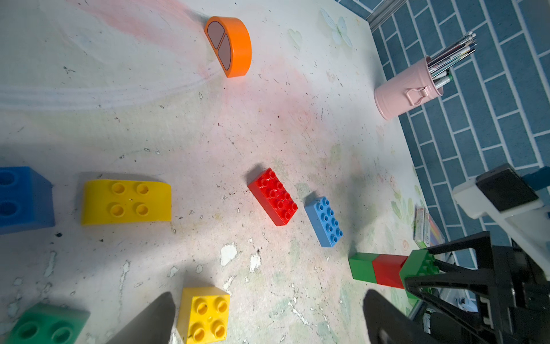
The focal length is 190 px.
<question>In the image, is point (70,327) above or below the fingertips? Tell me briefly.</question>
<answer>In the image, point (70,327) is below the fingertips.</answer>
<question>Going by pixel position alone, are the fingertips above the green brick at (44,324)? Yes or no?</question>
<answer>Yes.</answer>
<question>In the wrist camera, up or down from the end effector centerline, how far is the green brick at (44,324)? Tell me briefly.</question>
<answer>Estimate: 3.6 cm down.</answer>
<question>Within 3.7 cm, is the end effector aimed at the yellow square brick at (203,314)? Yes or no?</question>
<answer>no</answer>
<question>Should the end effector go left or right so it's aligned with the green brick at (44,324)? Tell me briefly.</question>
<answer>Easy: left.</answer>
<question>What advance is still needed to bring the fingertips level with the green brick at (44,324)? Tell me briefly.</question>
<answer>The green brick at (44,324): 0.6 cm.</answer>
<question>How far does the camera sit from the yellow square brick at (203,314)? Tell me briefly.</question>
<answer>Maybe 14.8 cm.</answer>
